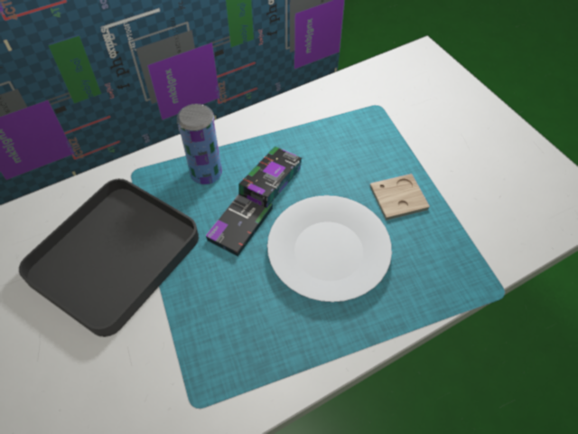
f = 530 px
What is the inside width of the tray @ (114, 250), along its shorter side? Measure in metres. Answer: 0.171
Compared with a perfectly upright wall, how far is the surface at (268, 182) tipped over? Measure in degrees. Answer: 81
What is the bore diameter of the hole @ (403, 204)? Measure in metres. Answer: 0.016
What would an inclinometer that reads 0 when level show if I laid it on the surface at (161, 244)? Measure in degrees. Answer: 0
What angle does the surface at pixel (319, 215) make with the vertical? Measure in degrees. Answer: 67
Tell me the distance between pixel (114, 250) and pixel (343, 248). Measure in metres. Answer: 0.343
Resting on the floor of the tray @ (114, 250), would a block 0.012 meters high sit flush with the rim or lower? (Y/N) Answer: Y
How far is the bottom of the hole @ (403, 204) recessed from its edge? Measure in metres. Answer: 0.004
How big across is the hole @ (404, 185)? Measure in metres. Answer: 0.026
